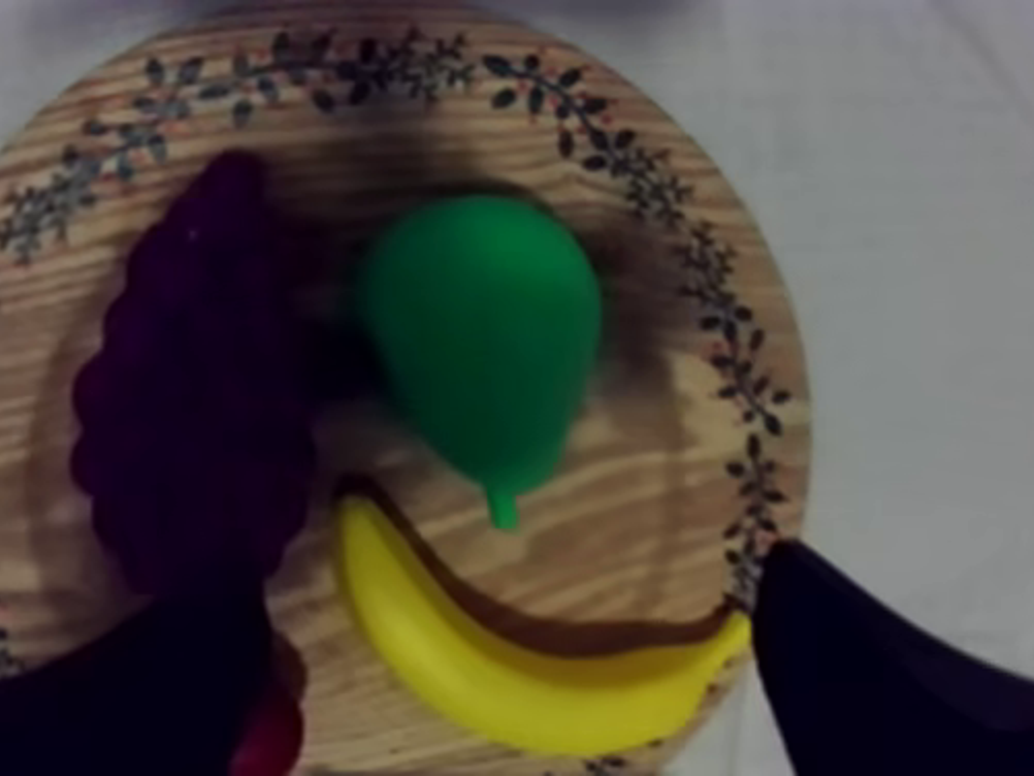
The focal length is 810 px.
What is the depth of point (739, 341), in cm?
25.5
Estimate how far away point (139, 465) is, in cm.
17.5
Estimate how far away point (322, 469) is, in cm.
23.4
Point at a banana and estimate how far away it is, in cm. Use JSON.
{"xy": [529, 659], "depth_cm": 24.0}
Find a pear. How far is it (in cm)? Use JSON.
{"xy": [483, 341], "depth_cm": 19.3}
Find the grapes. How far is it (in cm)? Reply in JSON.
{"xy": [188, 413], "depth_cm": 17.7}
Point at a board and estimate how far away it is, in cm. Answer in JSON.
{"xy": [715, 269], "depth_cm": 24.7}
